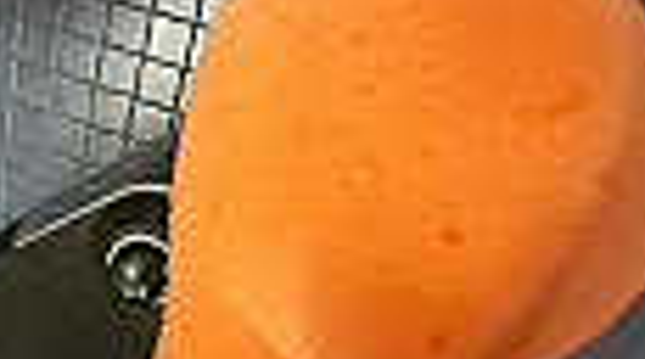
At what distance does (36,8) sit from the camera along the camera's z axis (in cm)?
55.5

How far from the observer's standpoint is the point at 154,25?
1.804 feet

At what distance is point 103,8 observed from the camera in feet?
1.801

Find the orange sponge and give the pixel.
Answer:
[429,171]

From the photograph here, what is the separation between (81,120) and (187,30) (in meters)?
0.175

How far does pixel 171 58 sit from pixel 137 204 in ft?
0.942

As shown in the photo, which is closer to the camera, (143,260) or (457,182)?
(457,182)

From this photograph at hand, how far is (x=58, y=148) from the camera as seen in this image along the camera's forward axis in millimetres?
596

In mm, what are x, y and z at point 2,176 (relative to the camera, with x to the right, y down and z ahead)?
(-416, -4, 614)

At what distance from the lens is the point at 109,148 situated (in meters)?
0.590

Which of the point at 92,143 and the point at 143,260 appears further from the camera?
the point at 92,143

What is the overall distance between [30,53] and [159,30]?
0.165 metres

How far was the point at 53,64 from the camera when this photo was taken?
1.872 ft

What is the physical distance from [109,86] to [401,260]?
569 mm

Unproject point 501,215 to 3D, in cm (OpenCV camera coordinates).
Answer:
(3.0, 0.6, 8.4)

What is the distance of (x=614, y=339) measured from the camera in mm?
614

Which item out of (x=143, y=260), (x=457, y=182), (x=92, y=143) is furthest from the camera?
(x=92, y=143)

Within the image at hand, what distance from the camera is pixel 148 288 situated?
320mm
